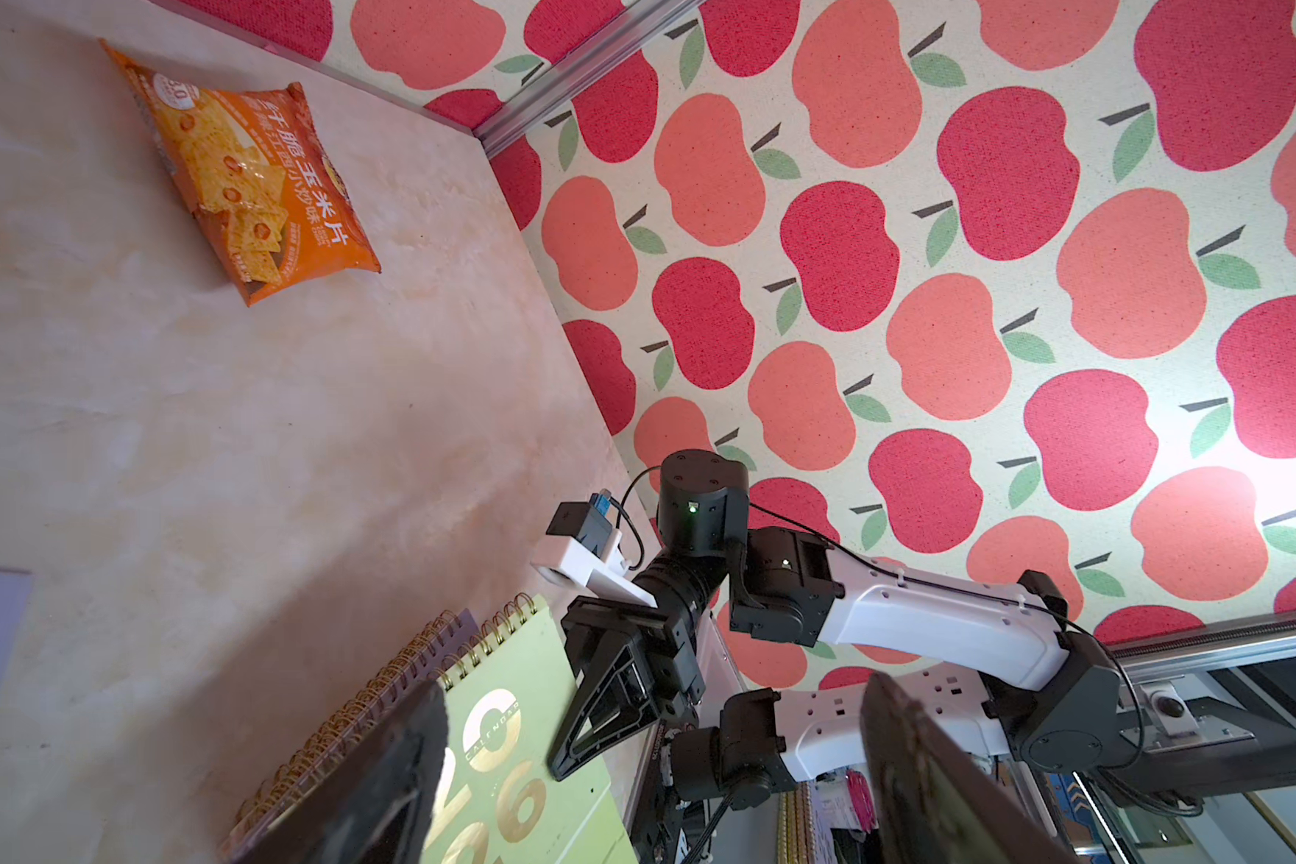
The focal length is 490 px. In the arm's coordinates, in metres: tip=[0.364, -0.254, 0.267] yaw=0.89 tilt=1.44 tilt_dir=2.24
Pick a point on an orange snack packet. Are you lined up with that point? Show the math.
Orange snack packet: at (260, 185)
Where the gripper would land if lowered vertically: (49, 849)
Error right in the picture ≈ -0.122 m (as if seen from straight overhead; perspective puts the point's pixel right of the landing spot)
Error up in the picture ≈ 0.284 m
Picture right, in the arm's axes = (cos(yaw), sin(yaw)) = (cos(0.89), sin(0.89)) = (0.629, 0.777)
Picture up, in the arm's axes = (-sin(yaw), cos(yaw)) = (-0.777, 0.629)
Move = error right * picture right + error up * picture up = -0.122 * (0.629, 0.777) + 0.284 * (-0.777, 0.629) = (-0.297, 0.084) m
New position = tip + move = (0.364, -0.254) + (-0.297, 0.084) = (0.067, -0.170) m
Distance to move = sqrt((-0.297)^2 + 0.084^2) = 0.309 m
Lined up (within 0.02 m)? 0.309 >= 0.02, so no
